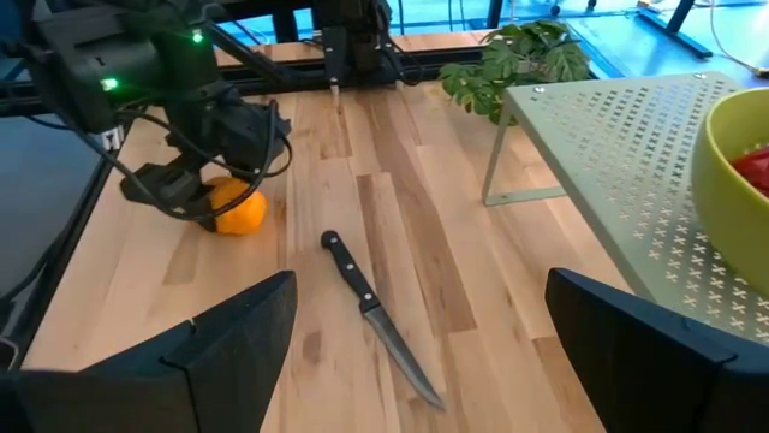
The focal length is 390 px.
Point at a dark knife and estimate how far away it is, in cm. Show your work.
Pixel: (374, 314)
Edge pixels: (324, 233), (431, 404)
Size in pixels = √((431 - 324)² + (404 - 233)²) = 202 px
Physical size ≈ 20.0 cm
Depth = focal length × physical size / size in pixels = 390 × 20.0 / 202 = 38.6 cm
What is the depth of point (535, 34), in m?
0.52
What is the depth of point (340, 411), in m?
0.31
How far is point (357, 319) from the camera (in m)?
0.37
